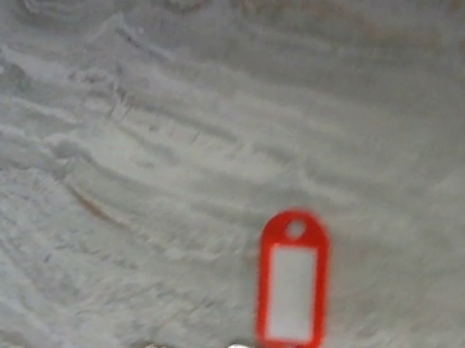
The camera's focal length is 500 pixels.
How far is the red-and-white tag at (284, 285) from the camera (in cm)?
15.9
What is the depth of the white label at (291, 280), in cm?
16.1
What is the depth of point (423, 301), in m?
0.15
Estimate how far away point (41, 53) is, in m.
0.17
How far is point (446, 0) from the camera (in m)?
0.15
